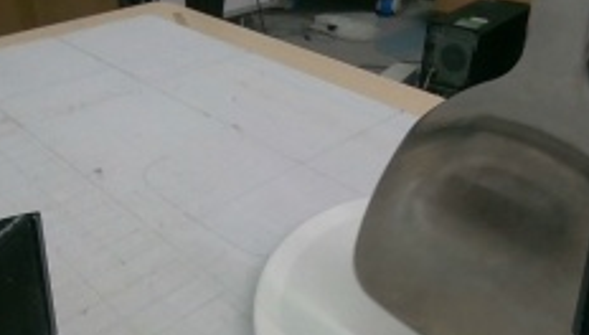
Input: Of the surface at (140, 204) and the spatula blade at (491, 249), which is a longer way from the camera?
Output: surface at (140, 204)
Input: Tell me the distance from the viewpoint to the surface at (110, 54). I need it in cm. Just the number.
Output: 59.2
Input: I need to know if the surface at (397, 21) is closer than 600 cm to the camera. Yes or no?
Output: yes
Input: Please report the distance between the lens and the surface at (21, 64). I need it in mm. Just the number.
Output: 562
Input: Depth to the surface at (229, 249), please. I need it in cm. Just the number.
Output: 32.3
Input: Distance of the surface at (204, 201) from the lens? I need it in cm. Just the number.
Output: 36.4
